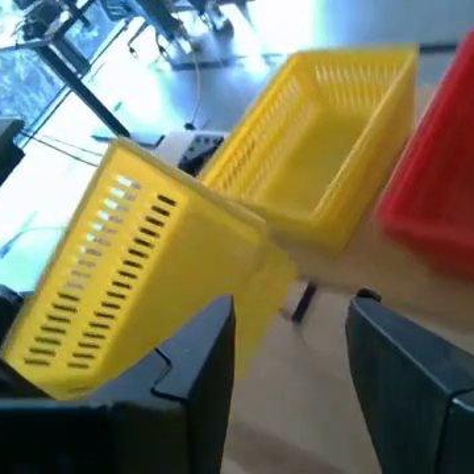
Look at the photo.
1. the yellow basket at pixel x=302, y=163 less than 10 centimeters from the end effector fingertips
no
